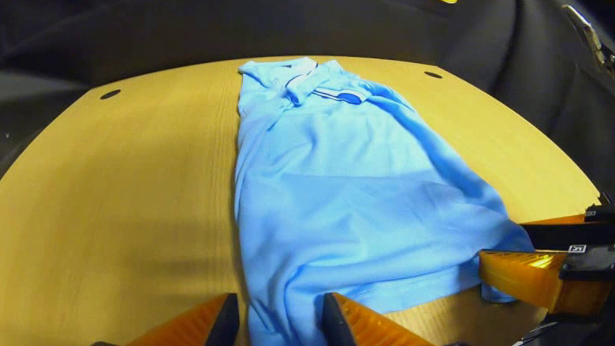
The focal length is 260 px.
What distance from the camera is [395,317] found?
0.126 meters

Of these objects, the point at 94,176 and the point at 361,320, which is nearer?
the point at 361,320

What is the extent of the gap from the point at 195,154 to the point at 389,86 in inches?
15.50

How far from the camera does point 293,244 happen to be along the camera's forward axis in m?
0.158

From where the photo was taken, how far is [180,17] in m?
0.428

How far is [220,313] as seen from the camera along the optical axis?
0.101m

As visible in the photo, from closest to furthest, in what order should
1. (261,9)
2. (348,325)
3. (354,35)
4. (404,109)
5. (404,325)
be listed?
1. (348,325)
2. (404,325)
3. (404,109)
4. (261,9)
5. (354,35)

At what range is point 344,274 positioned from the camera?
14.3 centimetres

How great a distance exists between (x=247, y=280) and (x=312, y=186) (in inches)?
4.12

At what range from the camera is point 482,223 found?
0.588 ft

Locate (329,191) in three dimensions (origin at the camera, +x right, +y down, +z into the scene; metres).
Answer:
(0.018, 0.018, 0.207)

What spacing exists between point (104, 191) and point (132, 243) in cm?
9.4

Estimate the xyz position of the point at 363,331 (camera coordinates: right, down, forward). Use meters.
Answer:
(0.028, 0.079, 0.090)

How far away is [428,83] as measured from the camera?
51.9cm

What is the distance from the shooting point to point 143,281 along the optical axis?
13.1 cm

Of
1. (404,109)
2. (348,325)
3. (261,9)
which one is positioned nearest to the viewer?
(348,325)

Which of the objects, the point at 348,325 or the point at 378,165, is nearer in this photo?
the point at 348,325

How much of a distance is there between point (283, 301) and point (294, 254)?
3.5 centimetres

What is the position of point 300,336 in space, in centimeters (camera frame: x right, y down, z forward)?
(-0.2, 10.0, 11.0)

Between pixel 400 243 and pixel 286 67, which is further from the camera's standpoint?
pixel 286 67

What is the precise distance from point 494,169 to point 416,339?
28.1 centimetres

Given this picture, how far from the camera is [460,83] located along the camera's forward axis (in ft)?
1.901

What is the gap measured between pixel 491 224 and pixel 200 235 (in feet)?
0.803
